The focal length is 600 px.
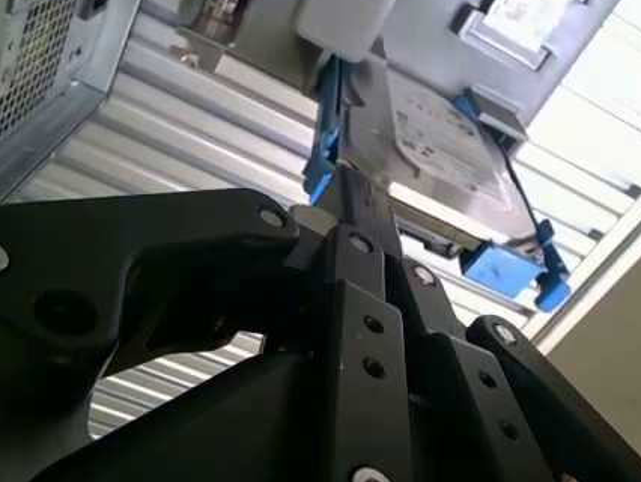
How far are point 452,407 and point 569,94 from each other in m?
0.322

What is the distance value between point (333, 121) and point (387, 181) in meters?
0.040

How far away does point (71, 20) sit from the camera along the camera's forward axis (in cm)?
27.8

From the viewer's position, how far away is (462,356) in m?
0.095

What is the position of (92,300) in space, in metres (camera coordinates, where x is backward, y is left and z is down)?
(-0.074, 0.028, 0.007)

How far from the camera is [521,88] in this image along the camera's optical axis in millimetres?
349

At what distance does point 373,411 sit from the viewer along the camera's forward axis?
0.243ft

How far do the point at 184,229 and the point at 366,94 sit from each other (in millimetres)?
209

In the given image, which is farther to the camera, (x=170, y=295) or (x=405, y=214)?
(x=405, y=214)

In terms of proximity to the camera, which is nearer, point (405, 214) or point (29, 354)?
point (29, 354)

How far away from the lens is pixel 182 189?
1.322 ft

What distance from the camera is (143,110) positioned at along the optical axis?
14.61 inches

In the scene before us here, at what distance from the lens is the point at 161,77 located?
35.9 centimetres

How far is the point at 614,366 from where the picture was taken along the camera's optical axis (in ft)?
5.212

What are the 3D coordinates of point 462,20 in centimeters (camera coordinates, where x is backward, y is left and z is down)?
(-32.6, -8.0, -12.4)

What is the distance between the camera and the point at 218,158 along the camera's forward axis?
389mm

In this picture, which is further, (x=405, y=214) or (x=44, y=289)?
(x=405, y=214)

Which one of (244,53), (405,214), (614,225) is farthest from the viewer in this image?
(614,225)

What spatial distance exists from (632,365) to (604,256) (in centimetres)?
136.2

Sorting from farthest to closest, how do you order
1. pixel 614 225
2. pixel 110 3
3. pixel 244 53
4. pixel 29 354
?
pixel 614 225
pixel 244 53
pixel 110 3
pixel 29 354

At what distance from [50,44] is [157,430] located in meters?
0.249

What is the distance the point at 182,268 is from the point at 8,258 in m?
0.026

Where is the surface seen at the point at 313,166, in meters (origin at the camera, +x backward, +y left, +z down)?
(-0.220, 0.002, -0.028)
